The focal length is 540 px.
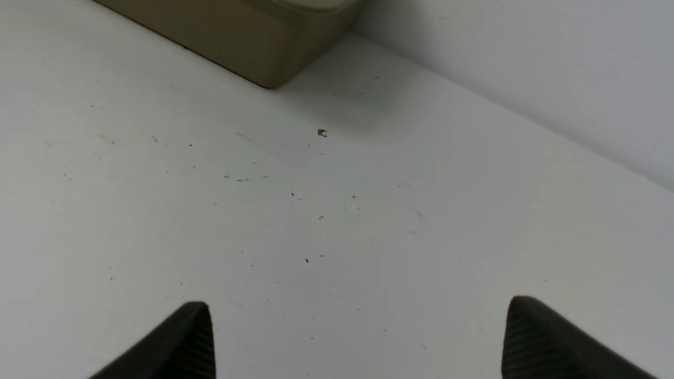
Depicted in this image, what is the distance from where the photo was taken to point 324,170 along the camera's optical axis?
392mm

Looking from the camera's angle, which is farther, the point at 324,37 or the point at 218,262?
the point at 324,37

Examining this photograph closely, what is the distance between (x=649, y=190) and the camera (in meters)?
0.531

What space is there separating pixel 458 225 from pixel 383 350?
0.443 feet

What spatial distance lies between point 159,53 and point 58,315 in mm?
257

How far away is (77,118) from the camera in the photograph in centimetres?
35.2

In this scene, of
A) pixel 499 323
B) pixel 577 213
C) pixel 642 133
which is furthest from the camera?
pixel 642 133

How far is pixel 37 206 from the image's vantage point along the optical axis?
29.0 cm

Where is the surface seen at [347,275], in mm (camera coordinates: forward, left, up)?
(320, -6, -51)

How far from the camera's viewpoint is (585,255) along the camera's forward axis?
1.352ft

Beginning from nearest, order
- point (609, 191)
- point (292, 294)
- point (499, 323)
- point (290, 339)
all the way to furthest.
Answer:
point (290, 339)
point (292, 294)
point (499, 323)
point (609, 191)

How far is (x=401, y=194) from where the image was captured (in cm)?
39.7

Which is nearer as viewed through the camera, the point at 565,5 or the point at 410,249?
the point at 410,249

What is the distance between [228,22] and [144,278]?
0.220m

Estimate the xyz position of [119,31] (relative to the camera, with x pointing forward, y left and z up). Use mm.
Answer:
(448, 178, 129)

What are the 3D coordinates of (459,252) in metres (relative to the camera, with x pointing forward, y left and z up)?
(0.369, -0.084, -0.043)

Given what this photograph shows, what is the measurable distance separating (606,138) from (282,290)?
42.0cm

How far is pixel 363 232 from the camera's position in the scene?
35.3 cm

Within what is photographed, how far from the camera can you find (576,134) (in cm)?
56.9

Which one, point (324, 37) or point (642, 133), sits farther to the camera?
point (642, 133)

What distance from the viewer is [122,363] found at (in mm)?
88

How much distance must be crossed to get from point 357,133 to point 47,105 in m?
0.223

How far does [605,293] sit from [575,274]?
0.076 ft
